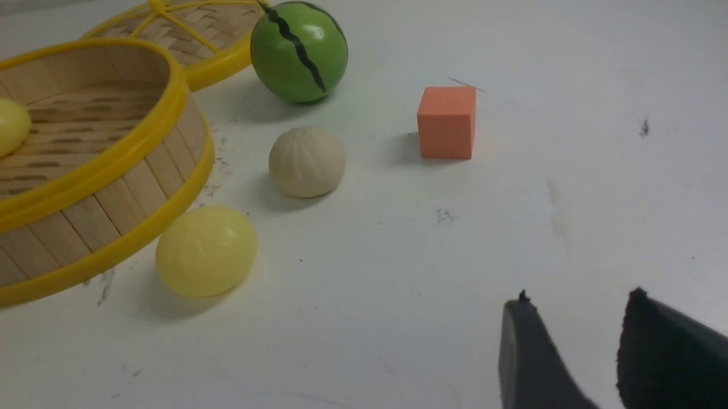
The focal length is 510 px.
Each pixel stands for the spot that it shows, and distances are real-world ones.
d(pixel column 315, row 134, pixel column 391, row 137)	0.070 m
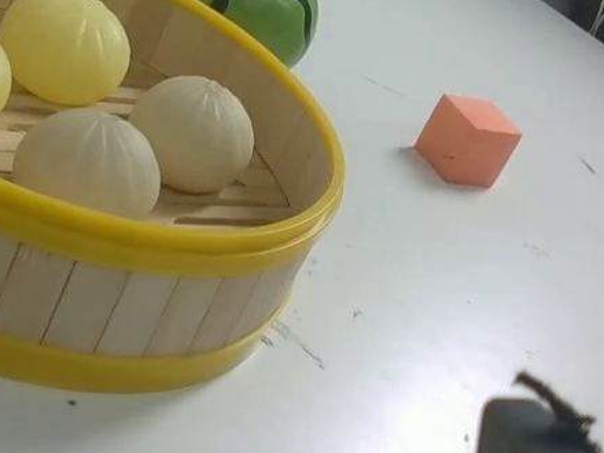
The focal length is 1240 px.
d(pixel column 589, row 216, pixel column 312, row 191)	0.292 m
